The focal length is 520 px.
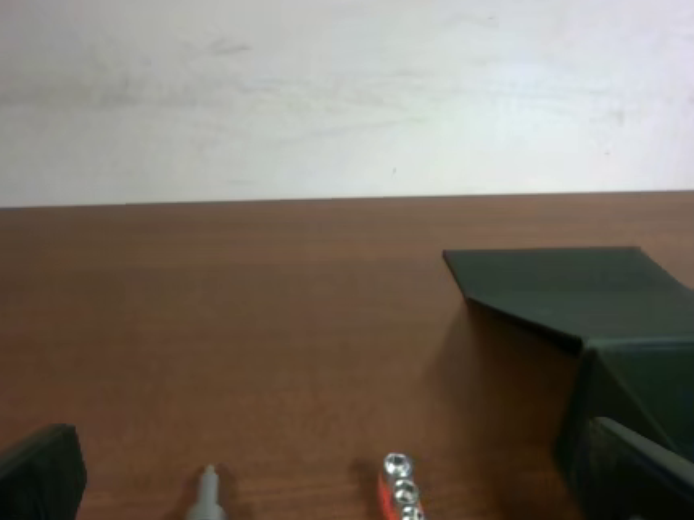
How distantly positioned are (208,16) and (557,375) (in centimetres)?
48.3

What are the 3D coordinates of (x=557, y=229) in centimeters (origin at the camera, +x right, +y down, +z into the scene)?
(23.7, -3.4, 59.4)

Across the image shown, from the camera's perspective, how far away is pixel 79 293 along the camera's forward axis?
0.46 metres

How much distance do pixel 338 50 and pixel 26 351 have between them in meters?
0.42

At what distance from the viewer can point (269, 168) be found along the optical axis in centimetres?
63.2

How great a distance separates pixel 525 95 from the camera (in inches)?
24.51

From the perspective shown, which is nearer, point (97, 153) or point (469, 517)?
point (469, 517)

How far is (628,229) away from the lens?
1.960 ft

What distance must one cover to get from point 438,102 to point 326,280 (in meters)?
0.27

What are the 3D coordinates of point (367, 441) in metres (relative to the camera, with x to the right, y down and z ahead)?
(0.013, 0.113, 0.323)

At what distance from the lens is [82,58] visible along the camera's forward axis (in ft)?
1.81

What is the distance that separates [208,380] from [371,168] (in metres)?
0.36

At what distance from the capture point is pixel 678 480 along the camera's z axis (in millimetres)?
70

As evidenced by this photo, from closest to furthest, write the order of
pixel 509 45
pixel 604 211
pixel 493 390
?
1. pixel 493 390
2. pixel 509 45
3. pixel 604 211

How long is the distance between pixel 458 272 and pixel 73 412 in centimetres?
34.3

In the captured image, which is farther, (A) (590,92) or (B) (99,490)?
(A) (590,92)

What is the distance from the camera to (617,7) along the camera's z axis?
1.924 feet

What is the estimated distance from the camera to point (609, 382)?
267mm

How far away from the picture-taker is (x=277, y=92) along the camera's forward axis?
1.940 ft

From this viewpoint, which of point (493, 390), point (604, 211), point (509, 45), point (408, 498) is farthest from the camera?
point (604, 211)

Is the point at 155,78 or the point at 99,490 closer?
the point at 99,490

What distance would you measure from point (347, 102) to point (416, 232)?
0.564 feet

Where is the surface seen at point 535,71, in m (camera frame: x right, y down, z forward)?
(0.218, -0.218, 0.610)
